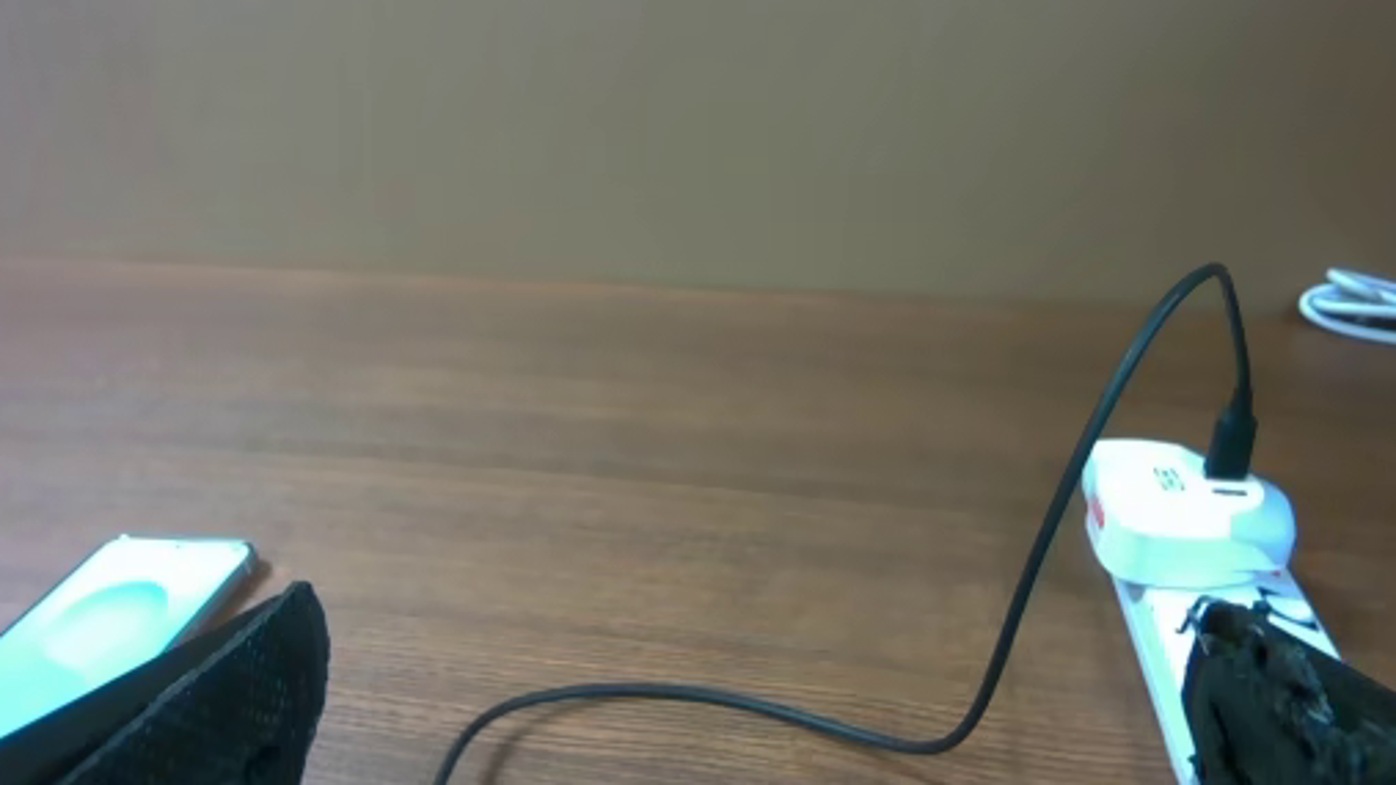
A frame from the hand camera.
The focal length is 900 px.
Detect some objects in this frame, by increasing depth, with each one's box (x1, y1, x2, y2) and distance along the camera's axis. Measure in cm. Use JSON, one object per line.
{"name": "white plug adapter", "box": [1082, 438, 1294, 589], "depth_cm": 33.2}
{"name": "black cable", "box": [1203, 267, 1258, 479], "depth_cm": 34.1}

